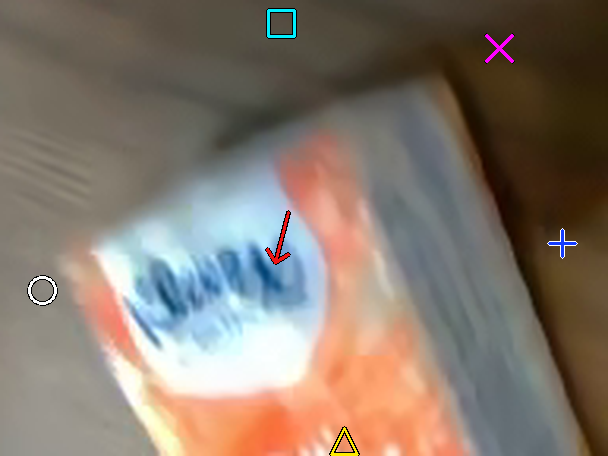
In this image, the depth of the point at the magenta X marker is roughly 11.6 centimetres.
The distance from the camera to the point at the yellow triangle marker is 12.5 centimetres.
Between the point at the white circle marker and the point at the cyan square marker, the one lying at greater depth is the point at the white circle marker.
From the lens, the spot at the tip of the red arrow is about 11.9 centimetres away.
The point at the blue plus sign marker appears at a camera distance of 12.1 centimetres.
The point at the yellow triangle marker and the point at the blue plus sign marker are 3.6 centimetres apart.
